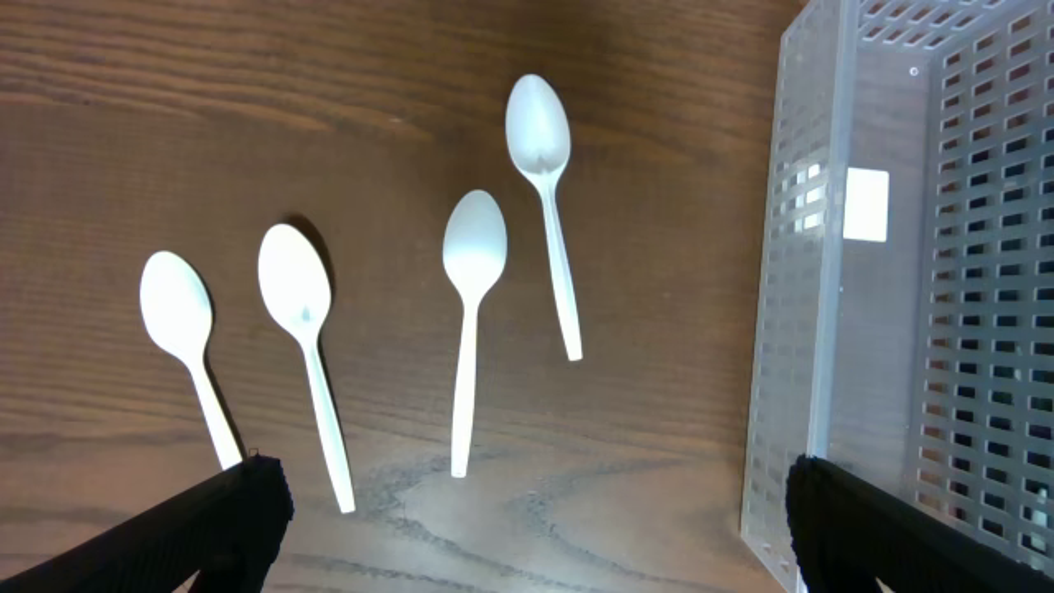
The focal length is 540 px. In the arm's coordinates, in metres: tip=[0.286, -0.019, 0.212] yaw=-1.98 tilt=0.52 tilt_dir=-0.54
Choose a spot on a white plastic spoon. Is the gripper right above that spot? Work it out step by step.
White plastic spoon: pixel (473, 241)
Spot straight below the gripper: (498, 377)
Gap right in the image ≈ -0.016 m
Gap up in the image ≈ 0.080 m
Image right, in the arm's axes = (cos(yaw), sin(yaw)) = (cos(-1.98), sin(-1.98)) = (-0.398, -0.917)
Image up, in the arm's axes = (-sin(yaw), cos(yaw)) = (0.917, -0.398)
Move = gap right × image right + gap up × image up = -0.016 × (-0.398, -0.917) + 0.080 × (0.917, -0.398) = (0.080, -0.017) m
New position = tip + move = (0.286, -0.019) + (0.080, -0.017) = (0.366, -0.036) m
Length of the move = √(0.080² + (-0.017)²) = 0.082 m
Lined up (within 0.02 m)? 0.082 ≥ 0.02, so no
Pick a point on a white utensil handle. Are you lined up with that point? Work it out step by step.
White utensil handle: pixel (335, 453)
Spot straight below the gripper: (498, 377)
Gap right in the image ≈ -0.094 m
Gap up in the image ≈ -0.045 m
Image right, in the arm's axes = (cos(yaw), sin(yaw)) = (cos(-1.98), sin(-1.98)) = (-0.398, -0.917)
Image up, in the arm's axes = (-sin(yaw), cos(yaw)) = (0.917, -0.398)
Move = gap right × image right + gap up × image up = -0.094 × (-0.398, -0.917) + (-0.045) × (0.917, -0.398) = (-0.004, 0.104) m
New position = tip + move = (0.286, -0.019) + (-0.004, 0.104) = (0.282, 0.085) m
Length of the move = √((-0.004)² + 0.104²) = 0.104 m
Lined up (within 0.02 m)? 0.104 ≥ 0.02, so no
